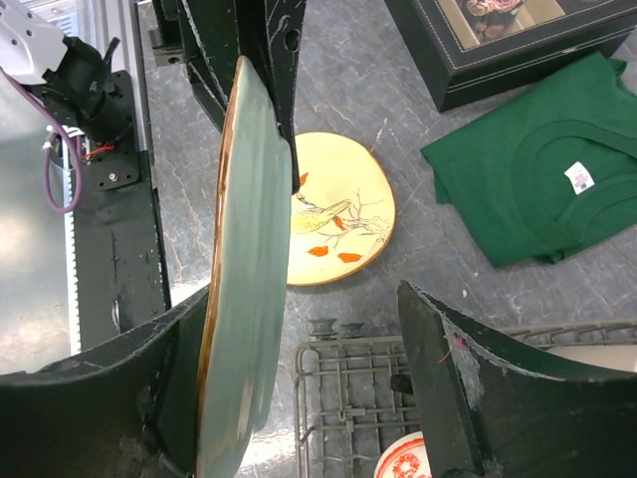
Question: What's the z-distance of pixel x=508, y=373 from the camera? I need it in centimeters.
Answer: Approximately 6.8 centimeters.

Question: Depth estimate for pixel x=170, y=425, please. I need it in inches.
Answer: Approximately 3.7 inches.

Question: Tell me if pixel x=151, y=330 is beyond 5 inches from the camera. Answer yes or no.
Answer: No.

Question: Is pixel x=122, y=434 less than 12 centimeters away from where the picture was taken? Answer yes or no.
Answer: Yes.

